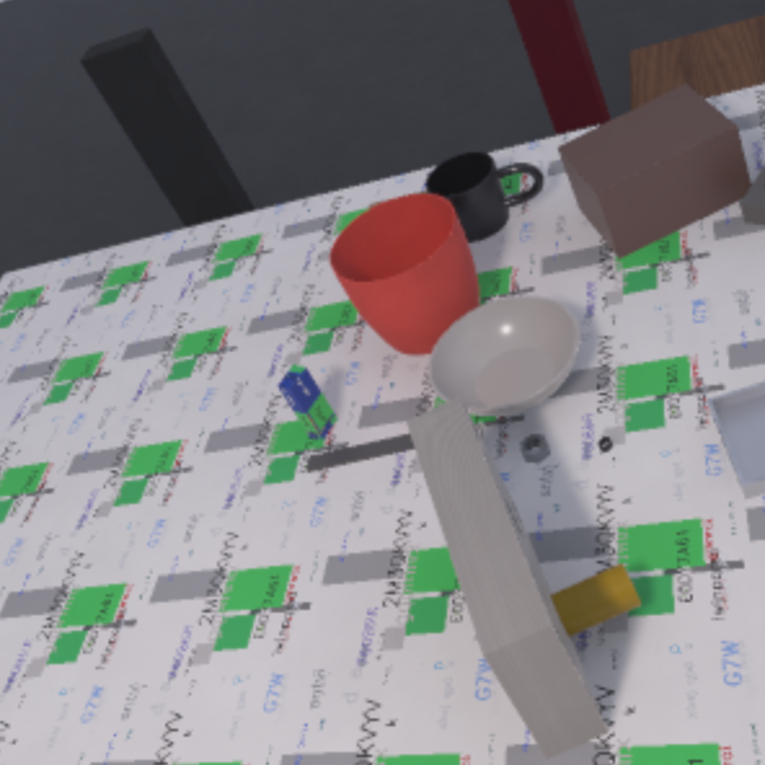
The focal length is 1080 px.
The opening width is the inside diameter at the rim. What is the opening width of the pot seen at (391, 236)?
4.5 in
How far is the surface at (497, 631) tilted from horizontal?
1 degree
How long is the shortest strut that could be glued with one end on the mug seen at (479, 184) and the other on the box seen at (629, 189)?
1.2 in
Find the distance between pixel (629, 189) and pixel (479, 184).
6.0 in
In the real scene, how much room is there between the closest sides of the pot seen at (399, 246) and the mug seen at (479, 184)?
1.7 in
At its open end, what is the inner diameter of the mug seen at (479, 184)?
2.6 in
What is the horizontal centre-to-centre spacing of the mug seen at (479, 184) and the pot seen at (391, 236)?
5.3 in
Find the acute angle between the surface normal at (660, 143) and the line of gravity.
0 degrees
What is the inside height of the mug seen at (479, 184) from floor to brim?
2.2 in
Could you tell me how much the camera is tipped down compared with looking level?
39 degrees
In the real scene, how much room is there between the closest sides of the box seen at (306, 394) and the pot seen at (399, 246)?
2.8 in
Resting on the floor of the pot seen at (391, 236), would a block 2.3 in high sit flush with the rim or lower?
yes
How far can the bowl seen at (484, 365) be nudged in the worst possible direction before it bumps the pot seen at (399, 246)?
0.4 in
